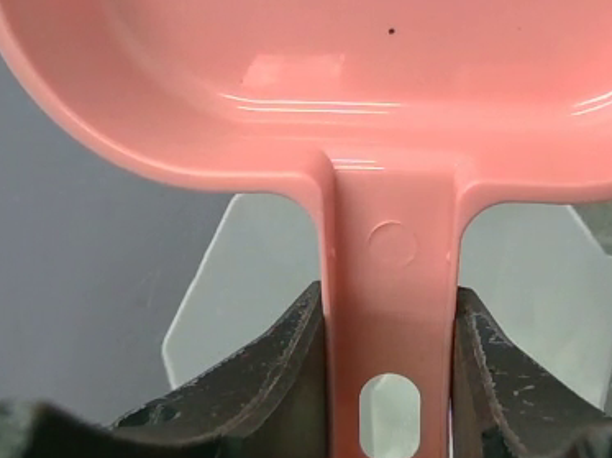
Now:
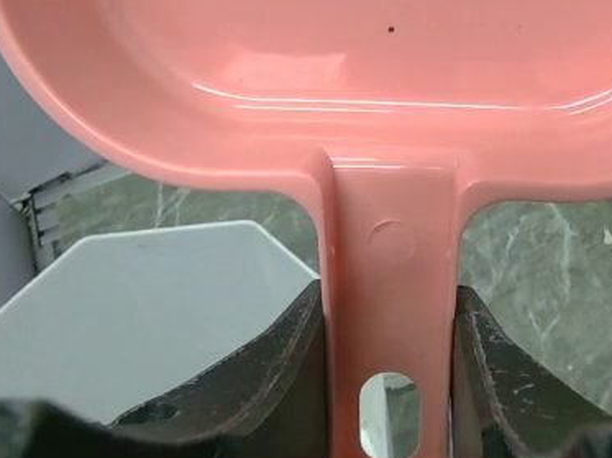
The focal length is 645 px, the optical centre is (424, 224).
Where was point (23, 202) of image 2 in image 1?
hidden
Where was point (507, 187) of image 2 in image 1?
moved
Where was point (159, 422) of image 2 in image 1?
on the gripper
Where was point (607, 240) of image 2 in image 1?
out of view
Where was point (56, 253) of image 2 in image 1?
hidden
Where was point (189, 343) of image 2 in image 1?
hidden
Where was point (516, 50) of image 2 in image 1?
moved
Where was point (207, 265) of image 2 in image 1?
hidden
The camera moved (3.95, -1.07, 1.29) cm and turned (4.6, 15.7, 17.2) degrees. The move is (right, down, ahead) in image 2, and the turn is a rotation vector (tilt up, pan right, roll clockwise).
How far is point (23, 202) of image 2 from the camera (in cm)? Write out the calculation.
Same point in image 1: hidden, so can't triangulate
Depth: about 70.3 cm
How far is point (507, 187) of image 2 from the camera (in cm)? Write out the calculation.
Same point in image 1: it moved, so can't triangulate
Depth: about 11.6 cm
